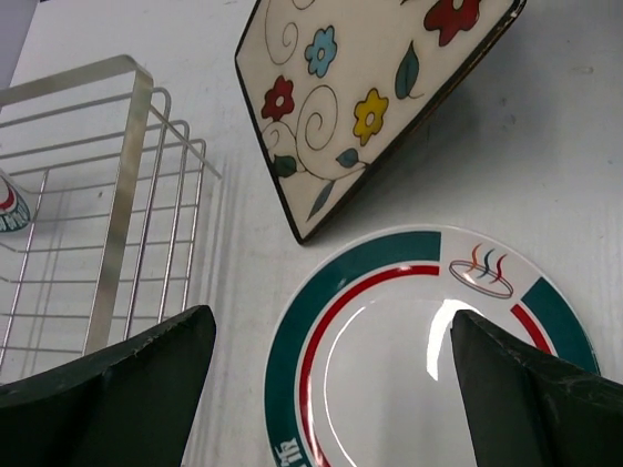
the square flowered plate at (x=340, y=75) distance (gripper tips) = 21.2cm
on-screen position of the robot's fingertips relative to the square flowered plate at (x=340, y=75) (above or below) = below
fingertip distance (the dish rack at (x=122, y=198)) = 17.6cm
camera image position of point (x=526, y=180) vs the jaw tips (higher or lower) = higher
